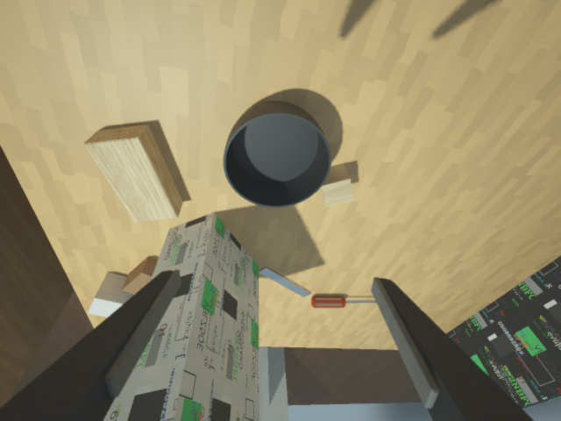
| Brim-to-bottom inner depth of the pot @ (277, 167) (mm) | 44 |
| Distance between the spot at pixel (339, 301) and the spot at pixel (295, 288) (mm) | 100 |
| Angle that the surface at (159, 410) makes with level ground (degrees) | 90 |
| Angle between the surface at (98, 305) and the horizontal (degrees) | 0 |
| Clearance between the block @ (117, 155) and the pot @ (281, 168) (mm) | 78 |
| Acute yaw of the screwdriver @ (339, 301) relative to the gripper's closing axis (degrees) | 5 |
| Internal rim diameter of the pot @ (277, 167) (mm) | 110 |
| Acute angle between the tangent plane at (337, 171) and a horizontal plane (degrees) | 90 |
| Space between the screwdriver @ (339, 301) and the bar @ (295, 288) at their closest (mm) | 11 |
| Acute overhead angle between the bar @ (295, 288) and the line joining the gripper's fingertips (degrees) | 46 |
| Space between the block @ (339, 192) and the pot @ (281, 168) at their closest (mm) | 7 |
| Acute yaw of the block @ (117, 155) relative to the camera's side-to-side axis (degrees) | 85 |
